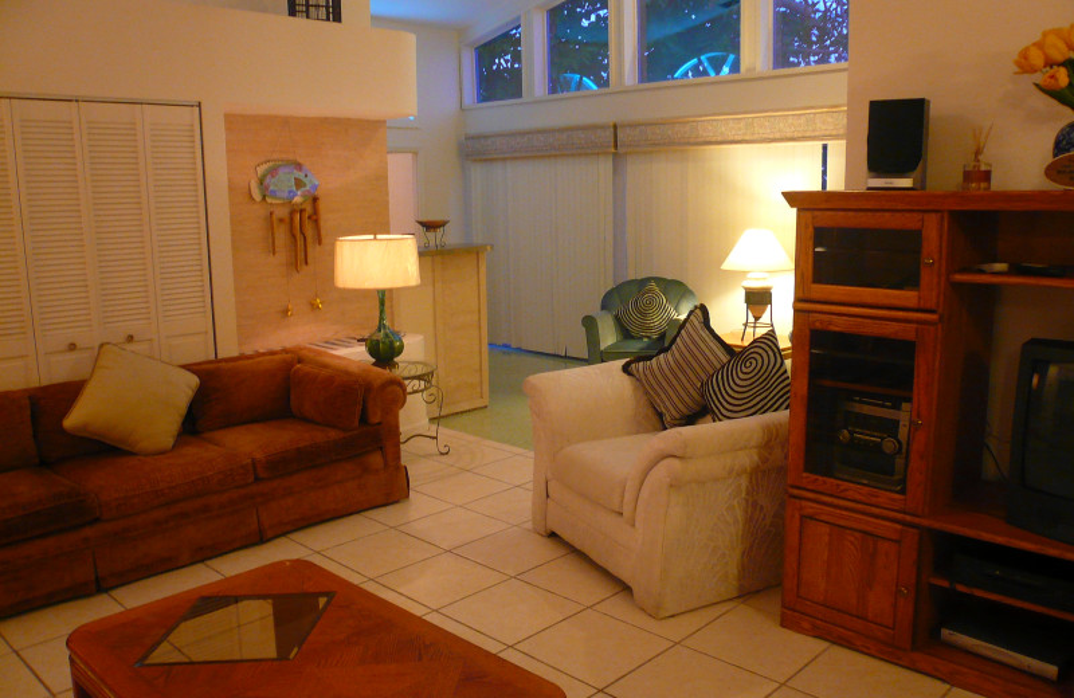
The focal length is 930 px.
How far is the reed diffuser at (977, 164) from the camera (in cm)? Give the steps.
Edge pixels: (978, 126), (976, 190)
Real size ≈ 19.3 cm
Size in pixels = √((978 - 976)² + (190 - 126)²) = 64 px
Depth = focal length × real size / size in pixels = 930 × 19.3 / 64 = 280.5 cm
